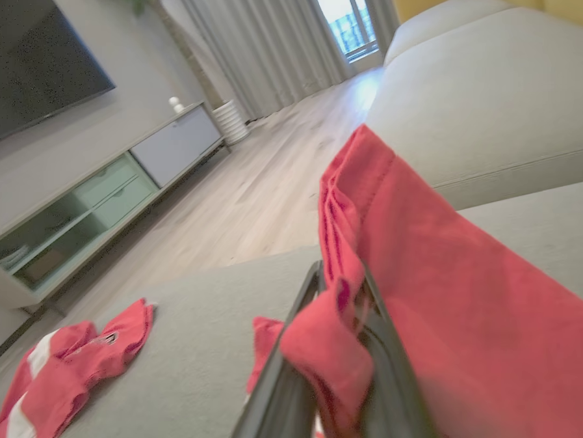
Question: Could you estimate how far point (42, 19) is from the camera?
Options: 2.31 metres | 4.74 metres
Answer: 2.31 metres

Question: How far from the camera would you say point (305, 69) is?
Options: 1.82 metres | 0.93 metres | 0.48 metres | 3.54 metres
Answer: 3.54 metres

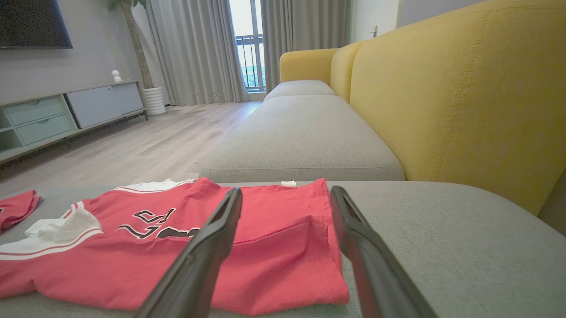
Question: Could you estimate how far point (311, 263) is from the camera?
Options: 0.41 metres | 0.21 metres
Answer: 0.21 metres

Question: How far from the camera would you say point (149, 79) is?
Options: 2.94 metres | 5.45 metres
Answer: 2.94 metres

